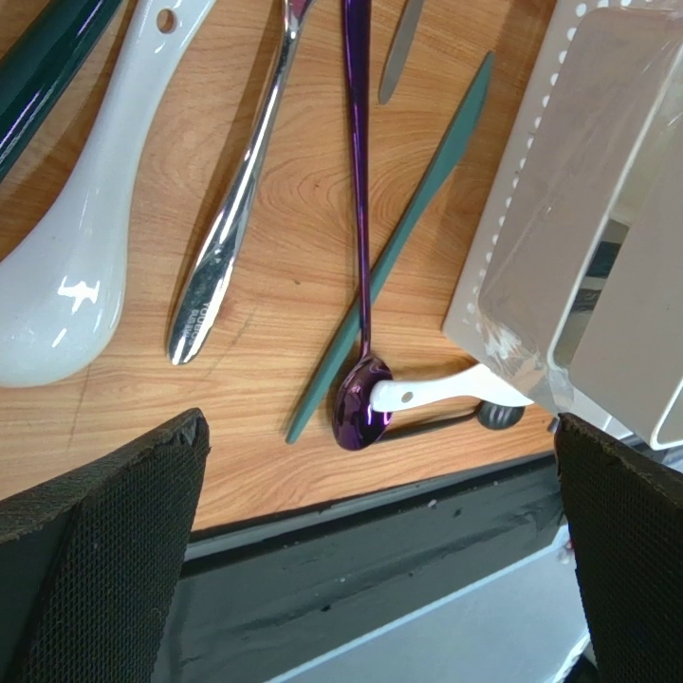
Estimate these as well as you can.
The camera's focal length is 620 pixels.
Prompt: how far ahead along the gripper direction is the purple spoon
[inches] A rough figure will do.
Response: ~3 inches

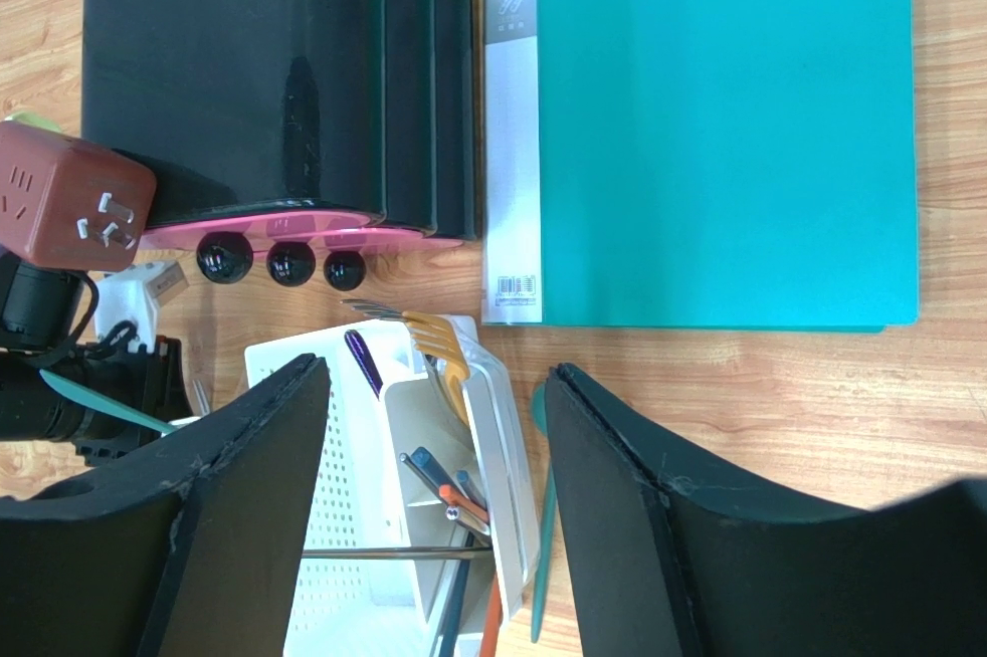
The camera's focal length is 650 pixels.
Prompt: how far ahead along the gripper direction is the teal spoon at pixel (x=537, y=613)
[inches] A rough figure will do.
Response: ~1 inch

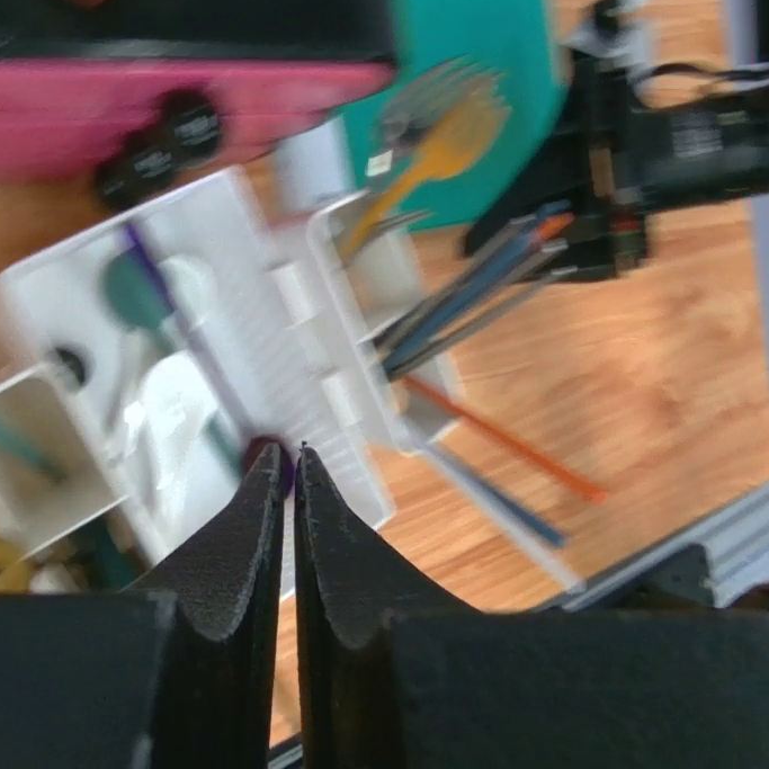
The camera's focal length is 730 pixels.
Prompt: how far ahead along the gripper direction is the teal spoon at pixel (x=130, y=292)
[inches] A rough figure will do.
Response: ~8 inches

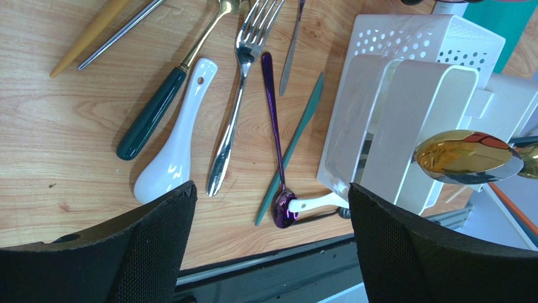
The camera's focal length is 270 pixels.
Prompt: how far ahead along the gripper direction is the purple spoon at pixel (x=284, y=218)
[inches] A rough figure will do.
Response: ~3 inches

